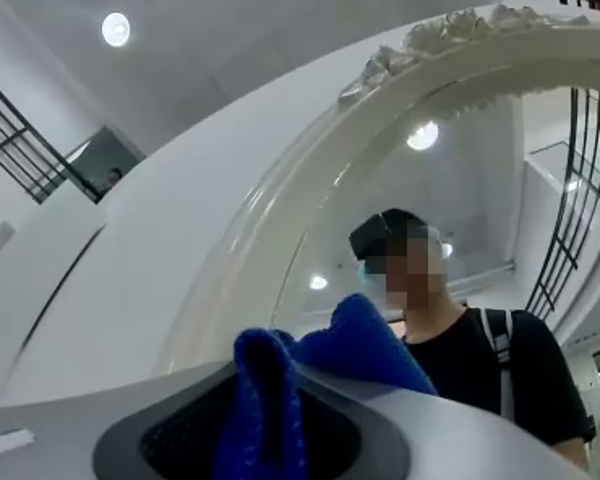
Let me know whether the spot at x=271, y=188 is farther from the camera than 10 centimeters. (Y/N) Y
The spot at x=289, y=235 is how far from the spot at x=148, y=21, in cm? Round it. 451
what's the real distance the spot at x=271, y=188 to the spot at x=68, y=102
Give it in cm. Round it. 508
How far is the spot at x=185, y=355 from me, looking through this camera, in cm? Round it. 11
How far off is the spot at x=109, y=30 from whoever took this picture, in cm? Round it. 240
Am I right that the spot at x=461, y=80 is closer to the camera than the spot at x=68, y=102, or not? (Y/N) Y
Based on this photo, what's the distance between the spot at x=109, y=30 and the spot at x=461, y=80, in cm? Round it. 489
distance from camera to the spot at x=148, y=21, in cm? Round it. 246
